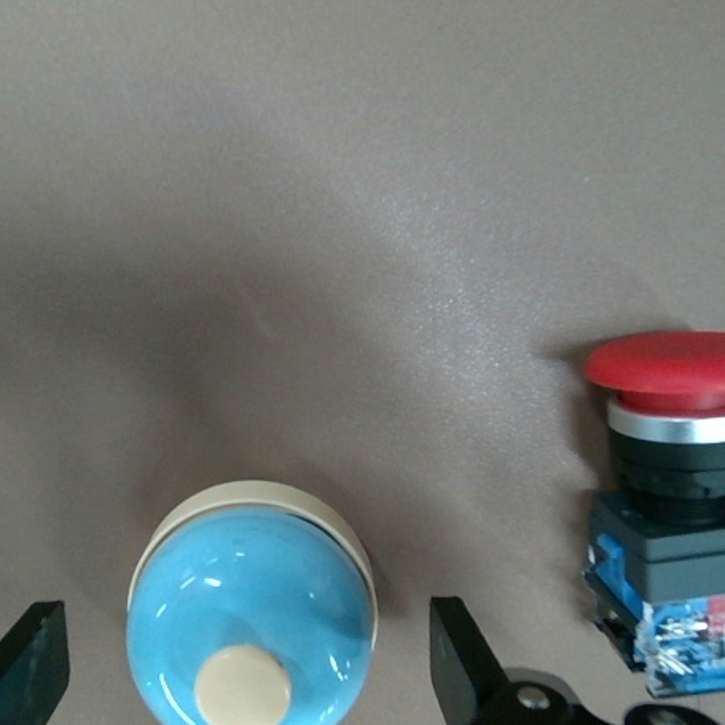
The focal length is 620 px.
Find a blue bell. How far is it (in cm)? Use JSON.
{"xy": [249, 638], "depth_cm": 12.7}
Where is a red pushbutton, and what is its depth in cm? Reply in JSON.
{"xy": [692, 485], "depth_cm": 12.8}
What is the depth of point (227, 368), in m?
0.155
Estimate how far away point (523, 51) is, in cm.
14.1
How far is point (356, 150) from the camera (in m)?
0.146
